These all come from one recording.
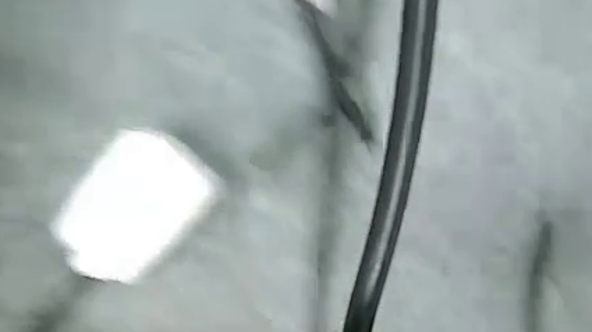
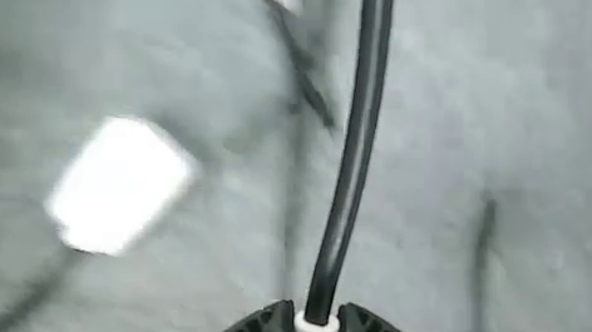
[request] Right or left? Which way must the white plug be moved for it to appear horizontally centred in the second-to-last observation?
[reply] right
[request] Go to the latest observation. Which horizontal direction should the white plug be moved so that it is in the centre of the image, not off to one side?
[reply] right
